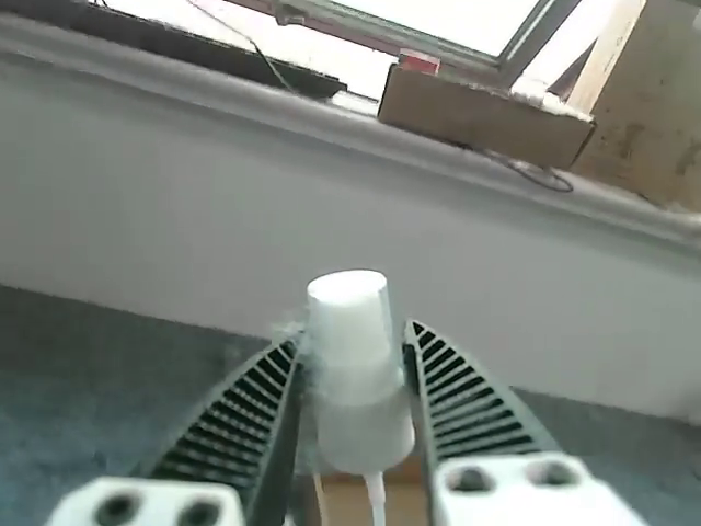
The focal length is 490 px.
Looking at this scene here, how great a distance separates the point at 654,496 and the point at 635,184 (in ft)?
1.027

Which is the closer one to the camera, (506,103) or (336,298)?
(336,298)

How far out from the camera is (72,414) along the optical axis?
0.381 meters

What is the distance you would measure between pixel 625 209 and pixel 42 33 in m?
0.524

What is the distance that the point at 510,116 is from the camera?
41.1 centimetres

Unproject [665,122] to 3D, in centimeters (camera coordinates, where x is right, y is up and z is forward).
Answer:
(29.3, 13.0, 46.0)

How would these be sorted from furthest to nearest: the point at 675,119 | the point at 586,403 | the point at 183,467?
the point at 586,403
the point at 675,119
the point at 183,467

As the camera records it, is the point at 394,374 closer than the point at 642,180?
Yes

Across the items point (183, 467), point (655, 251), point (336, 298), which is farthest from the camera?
point (655, 251)

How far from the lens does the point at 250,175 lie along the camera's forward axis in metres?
0.463

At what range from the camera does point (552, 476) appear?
0.251 ft

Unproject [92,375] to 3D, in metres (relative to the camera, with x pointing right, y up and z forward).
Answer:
(-0.218, -0.096, 0.423)

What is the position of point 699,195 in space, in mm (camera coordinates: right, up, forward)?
(350, 67, 495)

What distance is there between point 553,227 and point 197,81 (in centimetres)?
36.6

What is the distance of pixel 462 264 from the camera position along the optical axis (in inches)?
20.60

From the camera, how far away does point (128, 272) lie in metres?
0.498

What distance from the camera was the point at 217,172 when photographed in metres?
0.459

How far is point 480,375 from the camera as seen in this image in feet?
0.340

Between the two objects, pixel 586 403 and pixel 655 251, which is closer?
pixel 655 251

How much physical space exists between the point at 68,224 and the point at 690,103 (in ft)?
1.937

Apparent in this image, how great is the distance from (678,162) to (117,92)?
20.46 inches

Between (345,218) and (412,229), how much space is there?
0.227 feet

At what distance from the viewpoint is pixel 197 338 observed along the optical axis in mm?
508
